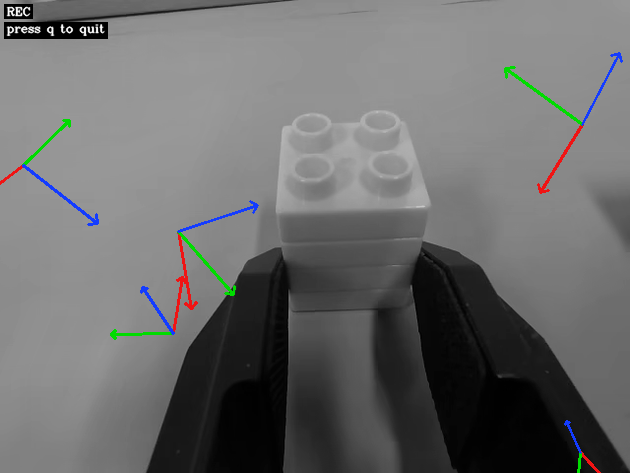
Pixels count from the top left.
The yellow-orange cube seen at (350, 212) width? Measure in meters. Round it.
It's about 0.03 meters across.

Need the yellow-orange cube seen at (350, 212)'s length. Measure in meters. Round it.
0.05 meters.

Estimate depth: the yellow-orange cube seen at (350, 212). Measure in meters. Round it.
It's 0.08 meters away.

